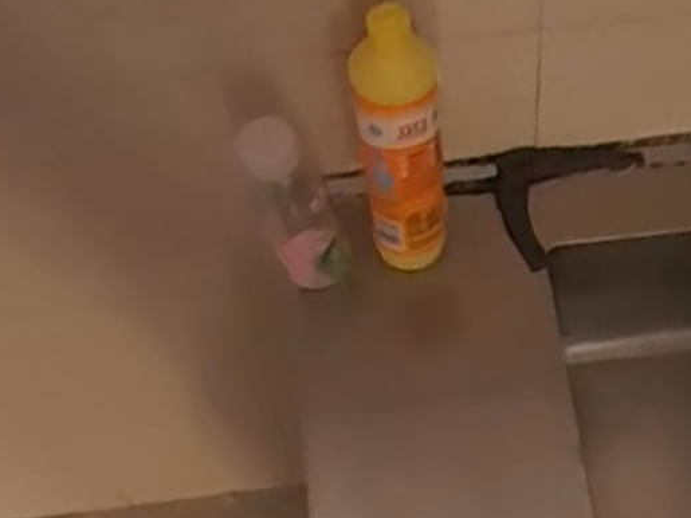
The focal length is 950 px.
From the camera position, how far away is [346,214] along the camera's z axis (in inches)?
31.92

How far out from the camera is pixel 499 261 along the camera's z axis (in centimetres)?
77.7

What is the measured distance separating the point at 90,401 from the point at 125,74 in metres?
0.57

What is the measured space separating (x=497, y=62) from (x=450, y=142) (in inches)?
3.92

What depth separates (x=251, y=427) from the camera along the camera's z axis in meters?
1.23

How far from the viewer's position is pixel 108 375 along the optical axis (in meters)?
1.15

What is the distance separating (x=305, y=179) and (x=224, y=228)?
19.5cm

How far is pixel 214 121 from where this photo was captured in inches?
30.85

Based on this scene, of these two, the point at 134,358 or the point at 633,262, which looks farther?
the point at 134,358

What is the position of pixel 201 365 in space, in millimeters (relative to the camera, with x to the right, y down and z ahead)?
(-167, 125, 1140)

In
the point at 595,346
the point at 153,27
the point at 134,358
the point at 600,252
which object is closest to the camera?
the point at 153,27

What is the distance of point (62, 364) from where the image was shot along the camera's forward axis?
111.8 centimetres

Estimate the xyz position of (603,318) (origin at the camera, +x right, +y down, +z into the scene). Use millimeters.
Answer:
(237, 55, 857)

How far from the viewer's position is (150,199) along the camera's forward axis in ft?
2.96

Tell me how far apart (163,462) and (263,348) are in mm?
289

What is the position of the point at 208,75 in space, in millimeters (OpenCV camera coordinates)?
(-99, -134, 712)

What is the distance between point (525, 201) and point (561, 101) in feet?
0.28

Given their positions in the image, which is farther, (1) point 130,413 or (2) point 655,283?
(1) point 130,413

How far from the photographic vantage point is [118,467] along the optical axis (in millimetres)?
1302

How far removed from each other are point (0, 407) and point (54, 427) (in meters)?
0.07

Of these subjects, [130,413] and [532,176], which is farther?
[130,413]

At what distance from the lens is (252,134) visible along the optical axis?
664 mm

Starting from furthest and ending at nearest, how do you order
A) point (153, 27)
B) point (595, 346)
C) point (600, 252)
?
point (595, 346)
point (600, 252)
point (153, 27)
